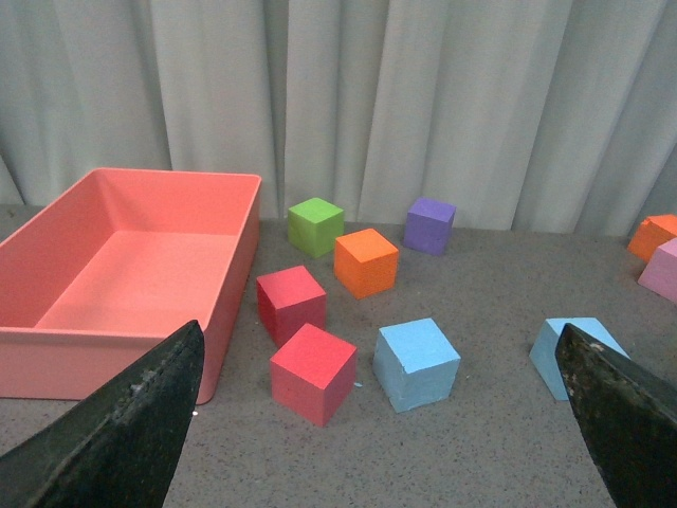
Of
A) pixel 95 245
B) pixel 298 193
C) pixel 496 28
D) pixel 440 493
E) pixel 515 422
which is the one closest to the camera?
pixel 440 493

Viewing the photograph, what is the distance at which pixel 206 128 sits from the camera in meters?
0.647

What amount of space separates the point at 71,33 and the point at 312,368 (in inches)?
21.74

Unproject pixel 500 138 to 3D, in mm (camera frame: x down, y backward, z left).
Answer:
(-187, -642, -249)

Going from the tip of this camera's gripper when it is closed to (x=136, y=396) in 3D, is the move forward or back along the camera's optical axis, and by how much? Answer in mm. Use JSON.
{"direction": "back", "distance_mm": 29}

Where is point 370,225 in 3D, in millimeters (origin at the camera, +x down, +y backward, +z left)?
(-59, -722, -56)

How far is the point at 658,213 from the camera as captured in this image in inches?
28.64

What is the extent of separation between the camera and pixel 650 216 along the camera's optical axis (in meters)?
0.730

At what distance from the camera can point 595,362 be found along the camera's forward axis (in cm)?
8.6

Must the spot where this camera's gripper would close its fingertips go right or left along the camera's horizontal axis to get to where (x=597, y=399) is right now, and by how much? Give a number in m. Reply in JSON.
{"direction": "right", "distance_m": 0.042}

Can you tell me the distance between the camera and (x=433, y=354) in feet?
1.313

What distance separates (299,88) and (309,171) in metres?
0.130

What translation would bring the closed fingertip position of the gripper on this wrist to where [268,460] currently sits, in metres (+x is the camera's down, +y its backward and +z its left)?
(0.156, -0.264, 0.071)

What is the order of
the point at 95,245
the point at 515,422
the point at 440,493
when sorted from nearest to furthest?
the point at 440,493
the point at 515,422
the point at 95,245

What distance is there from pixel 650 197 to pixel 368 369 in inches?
23.75

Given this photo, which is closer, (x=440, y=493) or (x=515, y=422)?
(x=440, y=493)

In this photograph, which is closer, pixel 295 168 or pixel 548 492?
pixel 548 492

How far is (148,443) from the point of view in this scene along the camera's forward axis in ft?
0.247

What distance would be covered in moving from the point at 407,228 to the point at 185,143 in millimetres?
373

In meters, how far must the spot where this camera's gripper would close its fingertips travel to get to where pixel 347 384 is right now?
0.327

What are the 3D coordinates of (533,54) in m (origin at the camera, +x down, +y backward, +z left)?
(-0.282, -0.574, -0.268)

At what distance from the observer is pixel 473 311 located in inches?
21.62

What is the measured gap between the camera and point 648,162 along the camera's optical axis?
66.5cm

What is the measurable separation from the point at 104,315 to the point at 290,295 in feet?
0.772

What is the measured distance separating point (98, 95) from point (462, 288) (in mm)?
591

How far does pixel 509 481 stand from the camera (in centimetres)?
36.3
